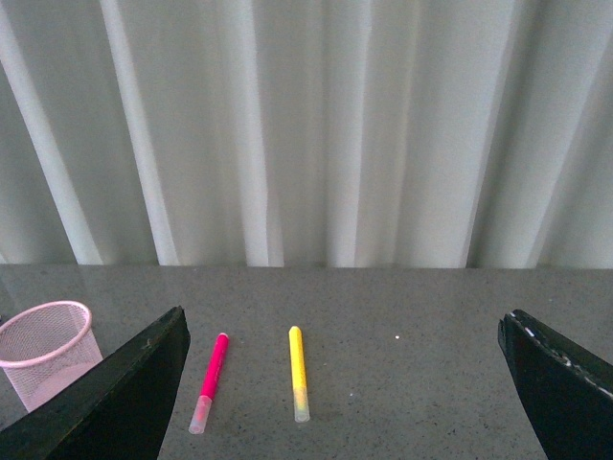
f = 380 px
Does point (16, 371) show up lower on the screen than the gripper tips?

Yes.

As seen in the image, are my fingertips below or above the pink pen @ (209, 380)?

Above.

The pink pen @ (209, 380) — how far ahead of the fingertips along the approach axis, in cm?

21.3 cm.

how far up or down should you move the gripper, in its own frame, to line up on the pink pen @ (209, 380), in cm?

28.8 cm down.

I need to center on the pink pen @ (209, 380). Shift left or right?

Left.

